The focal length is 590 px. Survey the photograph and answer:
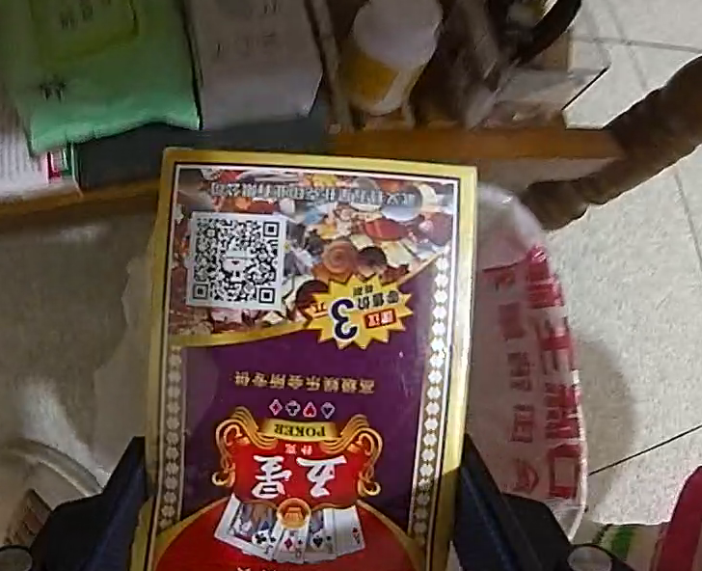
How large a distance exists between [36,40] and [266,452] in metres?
0.29

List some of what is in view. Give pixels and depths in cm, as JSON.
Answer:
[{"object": "white plastic bag", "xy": [536, 381], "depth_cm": 34.7}, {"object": "cluttered wooden shelf", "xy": [111, 199], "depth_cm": 33.3}]

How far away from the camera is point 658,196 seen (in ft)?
2.14

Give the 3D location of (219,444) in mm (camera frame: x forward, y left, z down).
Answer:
(101, 23, 28)

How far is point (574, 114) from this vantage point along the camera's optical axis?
0.64 m

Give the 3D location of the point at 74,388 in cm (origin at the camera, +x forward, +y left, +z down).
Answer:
(46.6, 23.8, 8.9)

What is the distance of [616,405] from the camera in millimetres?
583

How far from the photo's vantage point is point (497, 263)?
1.137 feet

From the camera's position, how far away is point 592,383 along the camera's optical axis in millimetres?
581

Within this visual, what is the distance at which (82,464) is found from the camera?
1.492 ft

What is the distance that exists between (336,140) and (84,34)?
0.551ft

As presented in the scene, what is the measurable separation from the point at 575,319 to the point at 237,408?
550 mm

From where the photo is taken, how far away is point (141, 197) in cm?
33.9

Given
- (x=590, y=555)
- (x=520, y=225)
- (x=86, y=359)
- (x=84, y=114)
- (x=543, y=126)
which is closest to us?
(x=590, y=555)

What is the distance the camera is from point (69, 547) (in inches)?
2.98

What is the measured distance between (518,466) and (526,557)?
0.30 metres

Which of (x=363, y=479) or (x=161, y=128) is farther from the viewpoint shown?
(x=161, y=128)

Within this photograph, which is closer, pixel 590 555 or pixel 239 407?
pixel 590 555
